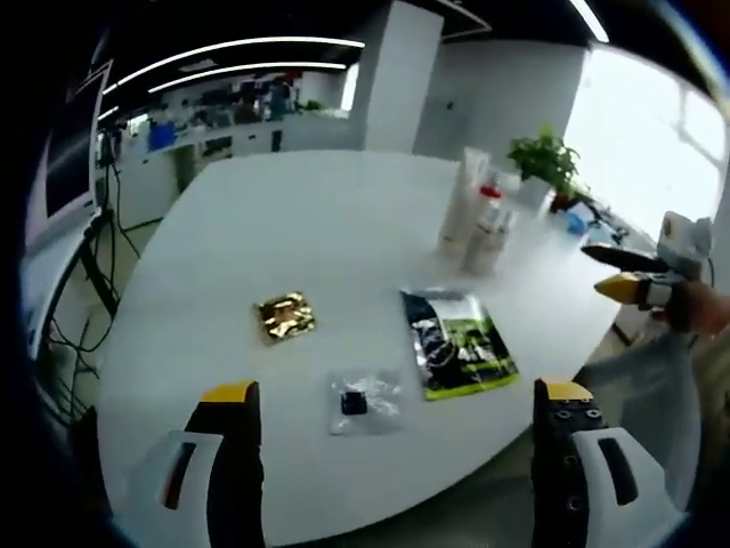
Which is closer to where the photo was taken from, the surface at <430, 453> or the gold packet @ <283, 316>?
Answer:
the surface at <430, 453>
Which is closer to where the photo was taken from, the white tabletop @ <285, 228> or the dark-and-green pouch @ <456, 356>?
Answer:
the dark-and-green pouch
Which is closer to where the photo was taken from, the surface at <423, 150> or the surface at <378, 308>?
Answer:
the surface at <378, 308>
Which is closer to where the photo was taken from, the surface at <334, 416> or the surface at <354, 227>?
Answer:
the surface at <334, 416>
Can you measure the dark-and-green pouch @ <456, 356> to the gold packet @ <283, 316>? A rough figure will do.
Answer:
20 cm
